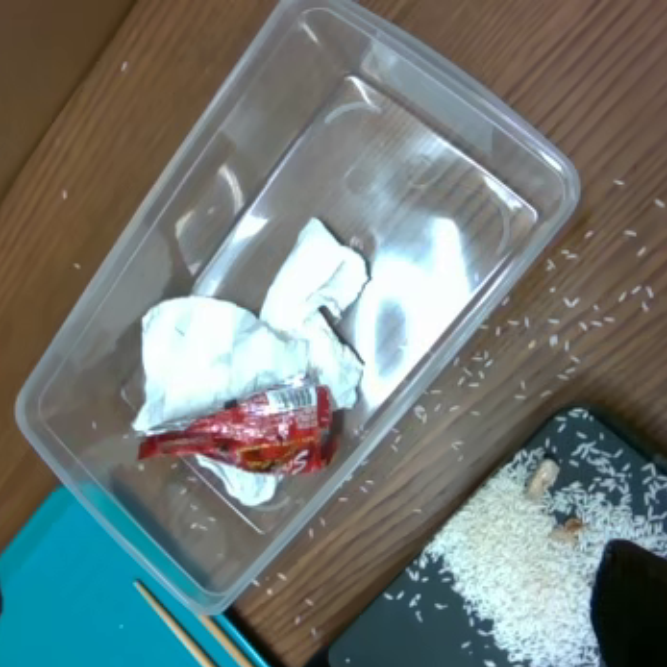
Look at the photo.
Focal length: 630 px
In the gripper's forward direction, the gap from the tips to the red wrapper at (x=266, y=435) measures 28 centimetres.
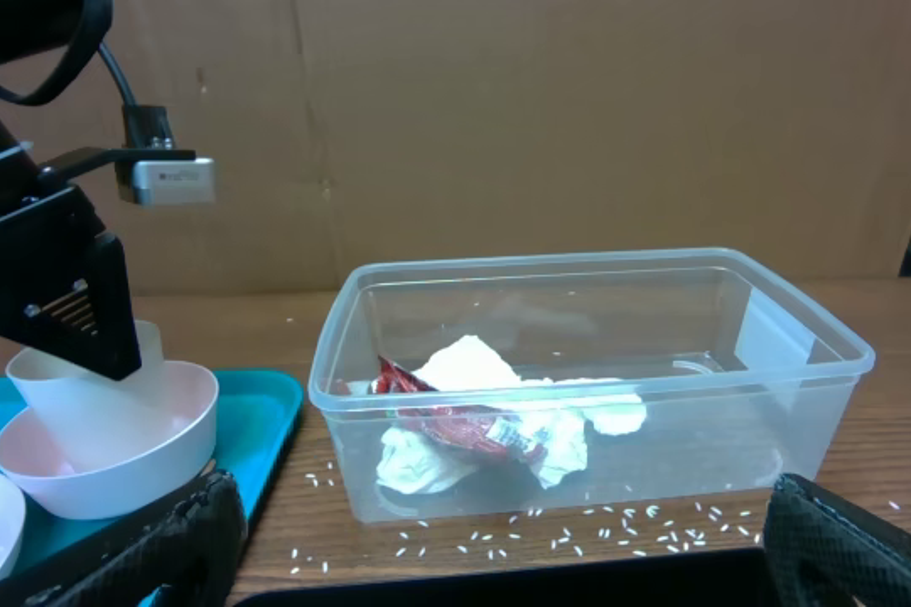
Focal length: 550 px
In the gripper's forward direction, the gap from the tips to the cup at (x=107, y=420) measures 19 centimetres.
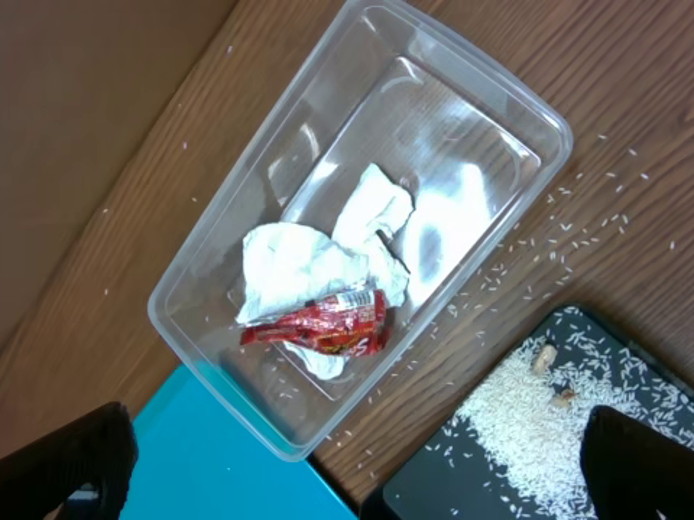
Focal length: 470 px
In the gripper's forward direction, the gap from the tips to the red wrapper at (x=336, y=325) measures 28 centimetres.
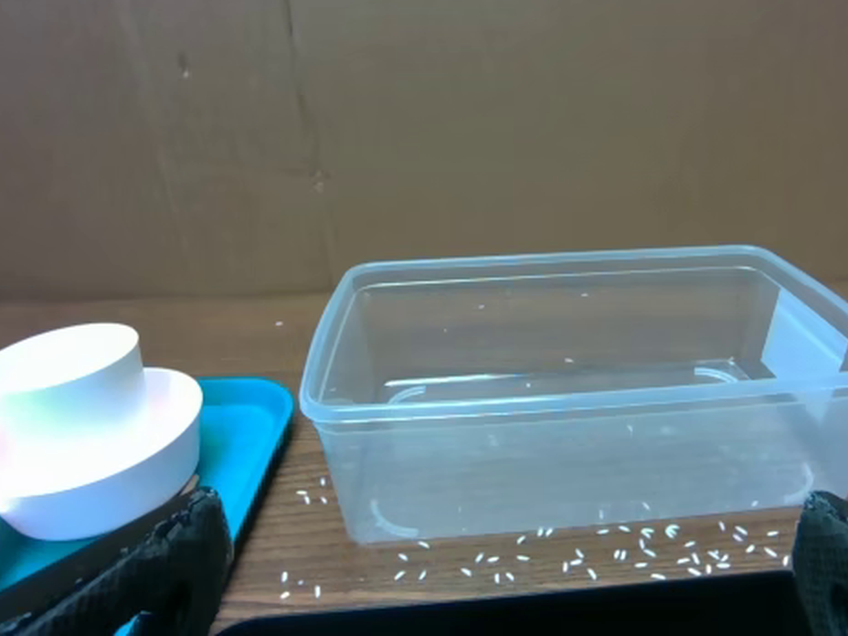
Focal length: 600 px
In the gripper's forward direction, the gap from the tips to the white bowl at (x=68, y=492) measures 15 centimetres.
